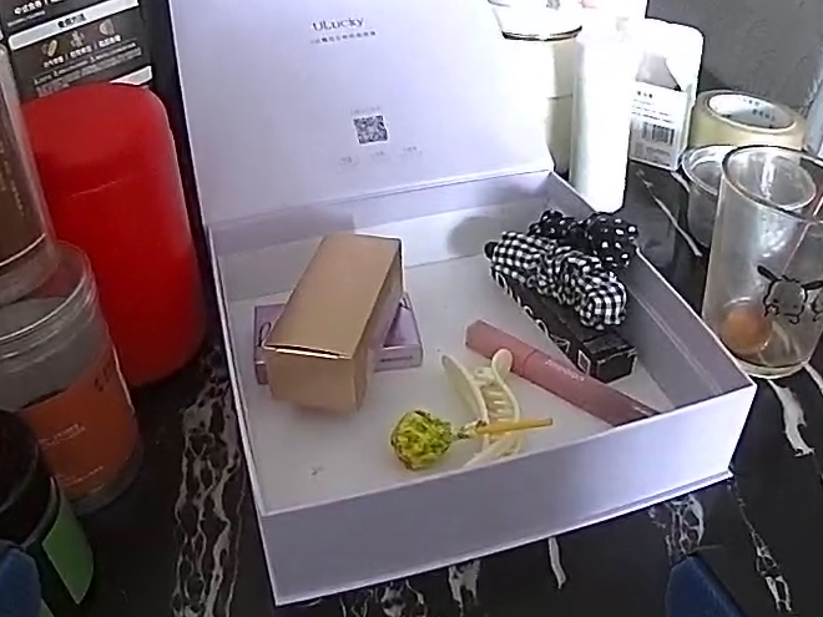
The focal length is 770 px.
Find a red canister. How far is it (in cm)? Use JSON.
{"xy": [114, 231], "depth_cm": 35.6}
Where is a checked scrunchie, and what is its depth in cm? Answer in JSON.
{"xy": [569, 262], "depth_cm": 39.2}
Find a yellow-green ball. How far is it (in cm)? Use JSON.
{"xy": [422, 439], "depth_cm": 34.0}
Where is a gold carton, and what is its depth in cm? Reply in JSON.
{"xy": [332, 320], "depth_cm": 36.3}
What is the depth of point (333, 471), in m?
0.358
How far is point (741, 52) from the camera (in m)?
0.765
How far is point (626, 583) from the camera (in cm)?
29.6
